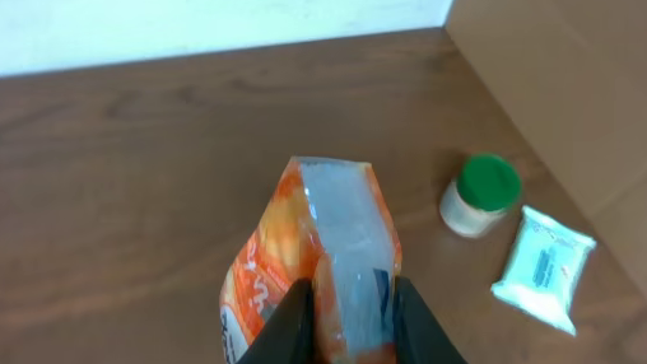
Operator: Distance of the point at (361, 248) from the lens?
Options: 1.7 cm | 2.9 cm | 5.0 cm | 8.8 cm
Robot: 8.8 cm
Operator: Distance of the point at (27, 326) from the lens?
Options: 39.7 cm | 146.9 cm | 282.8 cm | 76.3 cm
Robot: 39.7 cm
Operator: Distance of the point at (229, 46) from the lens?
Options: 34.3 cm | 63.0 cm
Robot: 63.0 cm
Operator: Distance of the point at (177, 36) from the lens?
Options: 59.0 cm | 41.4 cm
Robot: 59.0 cm
